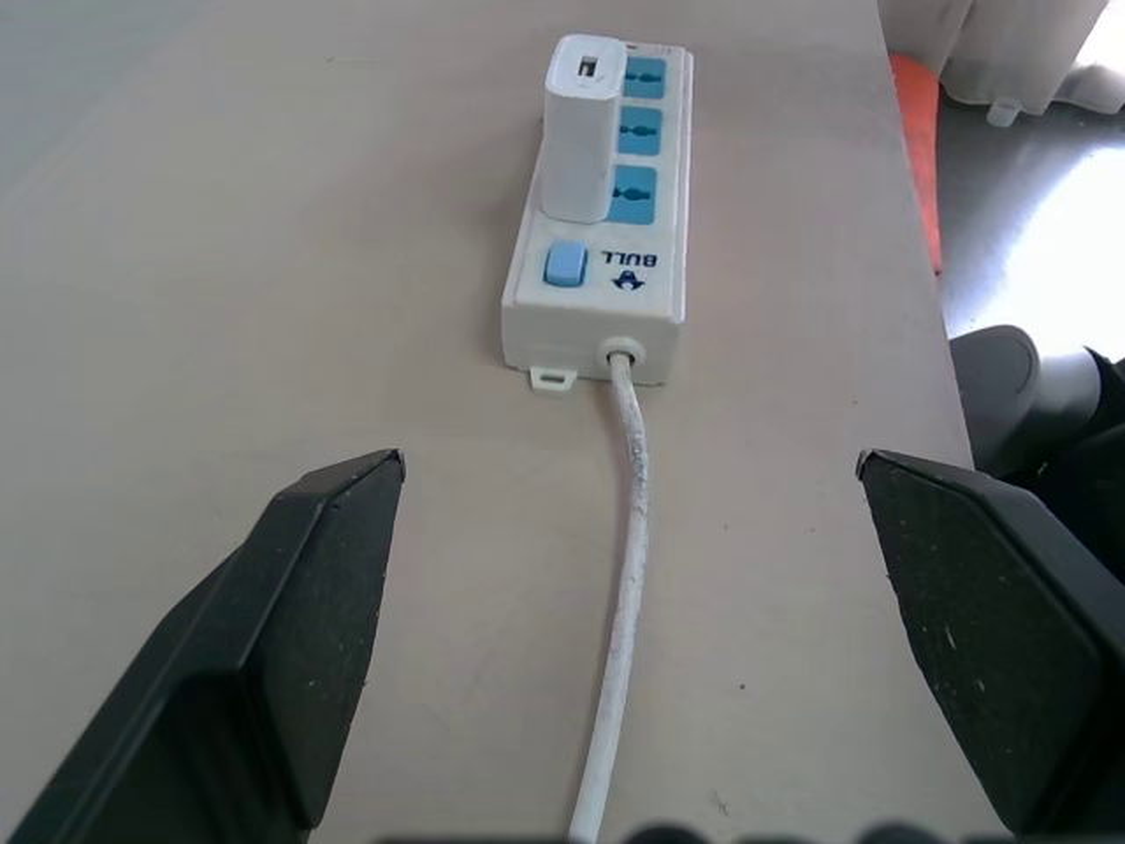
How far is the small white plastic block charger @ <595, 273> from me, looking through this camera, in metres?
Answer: 0.222 metres.
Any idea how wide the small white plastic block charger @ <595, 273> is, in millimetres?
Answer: 56 millimetres.
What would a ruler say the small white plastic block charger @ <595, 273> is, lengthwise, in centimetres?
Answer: 10.8 centimetres.
